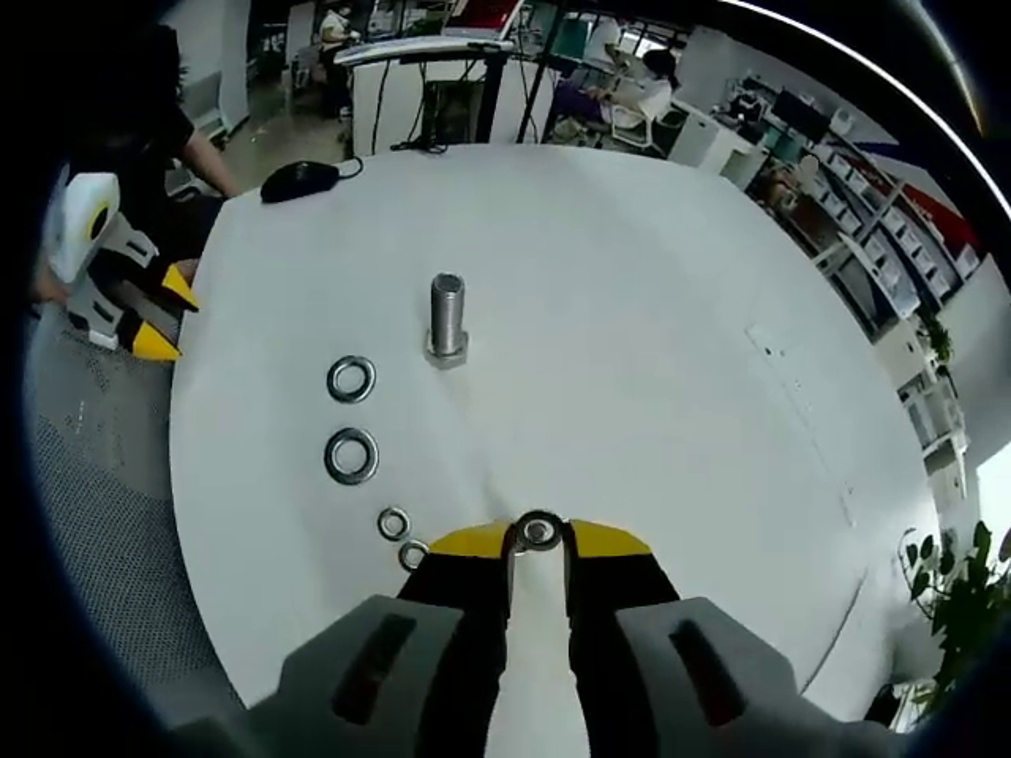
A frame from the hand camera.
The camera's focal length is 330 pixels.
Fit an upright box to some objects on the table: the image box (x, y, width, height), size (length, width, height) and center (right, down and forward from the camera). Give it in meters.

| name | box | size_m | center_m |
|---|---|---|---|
| metal bolt | [427, 273, 42, 97] | [0.026, 0.021, 0.067] | [-0.035, -0.031, 0.202] |

